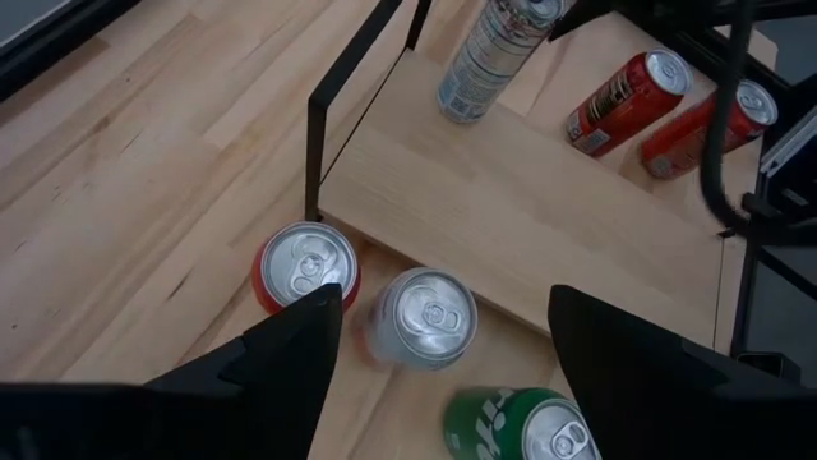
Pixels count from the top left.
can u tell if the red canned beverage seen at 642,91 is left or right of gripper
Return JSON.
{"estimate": "right"}
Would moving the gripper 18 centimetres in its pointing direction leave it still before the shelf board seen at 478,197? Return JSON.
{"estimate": true}
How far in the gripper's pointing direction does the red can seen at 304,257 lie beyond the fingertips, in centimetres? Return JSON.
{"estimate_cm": 12.6}
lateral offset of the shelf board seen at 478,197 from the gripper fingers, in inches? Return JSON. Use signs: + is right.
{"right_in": 2.0}
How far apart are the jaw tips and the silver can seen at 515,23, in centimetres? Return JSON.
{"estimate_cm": 25.4}
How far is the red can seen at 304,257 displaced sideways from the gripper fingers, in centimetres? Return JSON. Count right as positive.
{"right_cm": -7.3}
